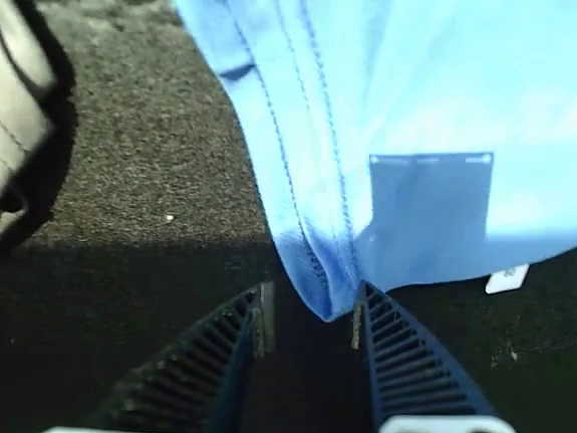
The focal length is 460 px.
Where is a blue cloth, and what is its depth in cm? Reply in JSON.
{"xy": [445, 140], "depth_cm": 13.6}
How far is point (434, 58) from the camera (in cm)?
12.9
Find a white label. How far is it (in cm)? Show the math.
Position in the image: (507, 280)
Opposite edges: (486, 285), (525, 275)
Apparent span = √((525 - 486)² + (285 - 275)²) = 40 px
Real span ≈ 1.4 cm
Distance from the camera = focal length × real span / apparent span = 460 × 1.4 / 40 = 16.1 cm
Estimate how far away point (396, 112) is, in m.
0.133
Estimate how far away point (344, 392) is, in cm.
19.9
